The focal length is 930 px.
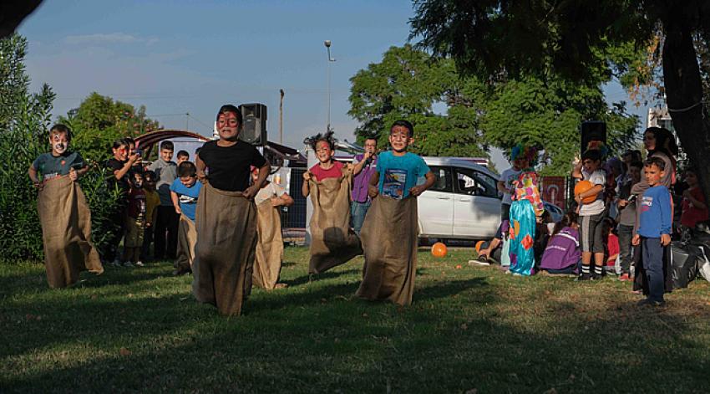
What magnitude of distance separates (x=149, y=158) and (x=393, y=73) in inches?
1601

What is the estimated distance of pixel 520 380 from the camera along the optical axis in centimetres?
598

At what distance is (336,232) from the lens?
41.1ft

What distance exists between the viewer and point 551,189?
29656 mm

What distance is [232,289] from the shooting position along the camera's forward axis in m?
8.57

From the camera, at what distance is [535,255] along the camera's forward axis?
15281 millimetres

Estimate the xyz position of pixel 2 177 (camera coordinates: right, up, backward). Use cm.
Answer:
(-545, 30, -1432)

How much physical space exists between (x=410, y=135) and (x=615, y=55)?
35.7 m

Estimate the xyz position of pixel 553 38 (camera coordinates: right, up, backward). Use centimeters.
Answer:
(289, 230, -1349)

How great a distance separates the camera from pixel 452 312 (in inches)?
366

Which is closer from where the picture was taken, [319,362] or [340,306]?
[319,362]

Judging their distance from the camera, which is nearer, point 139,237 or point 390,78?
point 139,237

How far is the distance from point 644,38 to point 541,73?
113 inches

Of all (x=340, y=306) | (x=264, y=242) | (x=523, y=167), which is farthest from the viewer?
(x=523, y=167)

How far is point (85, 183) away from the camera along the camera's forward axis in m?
14.4

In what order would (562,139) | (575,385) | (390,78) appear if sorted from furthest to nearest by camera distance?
(390,78)
(562,139)
(575,385)

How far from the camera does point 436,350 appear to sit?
23.0 feet

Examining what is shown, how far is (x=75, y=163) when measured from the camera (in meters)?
10.9

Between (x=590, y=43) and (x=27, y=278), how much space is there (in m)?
8.63

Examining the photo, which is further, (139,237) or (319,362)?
(139,237)

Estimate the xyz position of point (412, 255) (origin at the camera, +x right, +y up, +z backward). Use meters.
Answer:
(0.60, -0.61, -9.66)

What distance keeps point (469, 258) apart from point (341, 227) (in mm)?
6466

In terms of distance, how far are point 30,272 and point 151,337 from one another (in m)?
6.33
